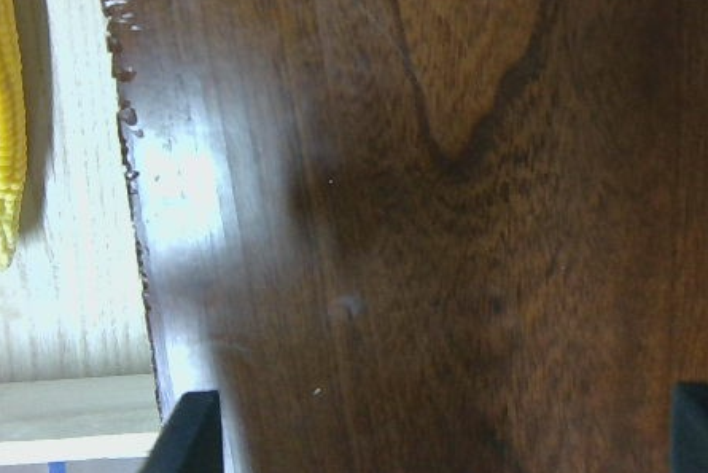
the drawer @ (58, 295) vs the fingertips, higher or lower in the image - Higher.
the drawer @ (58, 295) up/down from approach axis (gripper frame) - Down 2.5 cm.
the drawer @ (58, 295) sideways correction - Left 15.0 cm.
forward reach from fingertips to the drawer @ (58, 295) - 14.7 cm.
